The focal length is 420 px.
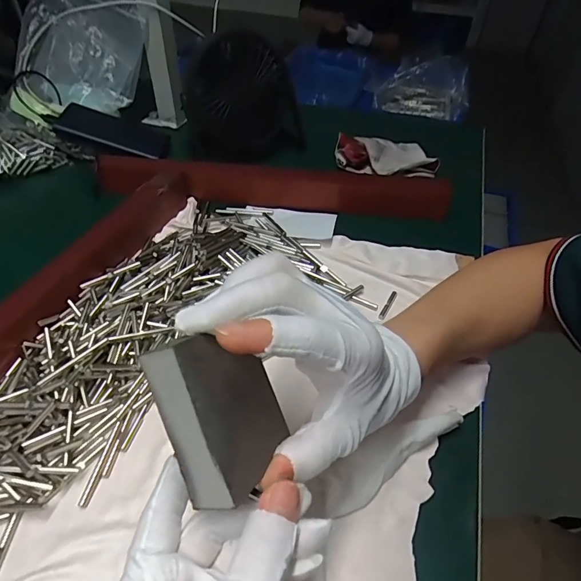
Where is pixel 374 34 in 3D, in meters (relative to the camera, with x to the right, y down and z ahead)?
(0.368, -1.119, 1.816)

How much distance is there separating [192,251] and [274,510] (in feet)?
0.899

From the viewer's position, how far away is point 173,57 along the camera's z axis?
0.542 meters

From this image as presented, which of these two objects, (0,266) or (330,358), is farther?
(0,266)

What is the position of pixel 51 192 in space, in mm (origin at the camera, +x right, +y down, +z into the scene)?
(-306, -125, 533)

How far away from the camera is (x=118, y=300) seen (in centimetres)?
35.3

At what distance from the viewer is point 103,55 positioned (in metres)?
0.561

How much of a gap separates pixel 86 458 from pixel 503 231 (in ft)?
4.720

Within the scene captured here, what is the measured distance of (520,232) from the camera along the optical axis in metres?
1.359

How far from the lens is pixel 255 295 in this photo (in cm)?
18.1

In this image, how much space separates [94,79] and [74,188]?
0.159m

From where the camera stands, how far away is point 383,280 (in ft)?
1.286

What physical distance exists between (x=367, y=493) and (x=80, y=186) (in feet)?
1.673

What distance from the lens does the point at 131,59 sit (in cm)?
55.8

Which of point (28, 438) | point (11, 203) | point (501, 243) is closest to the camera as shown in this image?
point (28, 438)

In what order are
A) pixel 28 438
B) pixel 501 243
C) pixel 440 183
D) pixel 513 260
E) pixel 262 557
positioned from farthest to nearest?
1. pixel 501 243
2. pixel 440 183
3. pixel 513 260
4. pixel 28 438
5. pixel 262 557

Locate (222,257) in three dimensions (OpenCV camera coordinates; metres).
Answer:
(-0.063, -0.031, 0.383)

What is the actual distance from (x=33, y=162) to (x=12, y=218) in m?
0.075

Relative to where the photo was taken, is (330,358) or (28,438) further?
(28,438)

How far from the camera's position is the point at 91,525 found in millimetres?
250

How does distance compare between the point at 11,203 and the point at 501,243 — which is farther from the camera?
the point at 501,243

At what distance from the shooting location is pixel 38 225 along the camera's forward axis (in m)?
0.535

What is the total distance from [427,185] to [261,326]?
0.370 metres
